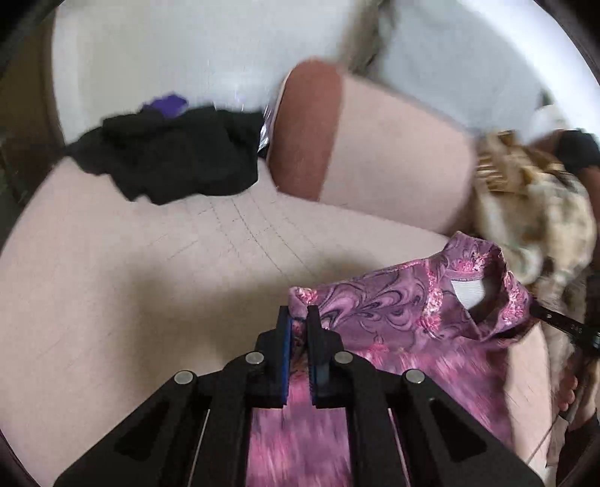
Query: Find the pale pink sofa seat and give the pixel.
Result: (x=113, y=285)
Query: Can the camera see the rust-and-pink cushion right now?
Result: yes
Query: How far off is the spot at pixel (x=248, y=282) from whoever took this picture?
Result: Depth: 25.8 cm.
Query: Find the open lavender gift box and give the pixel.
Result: I can't find the open lavender gift box in this picture.
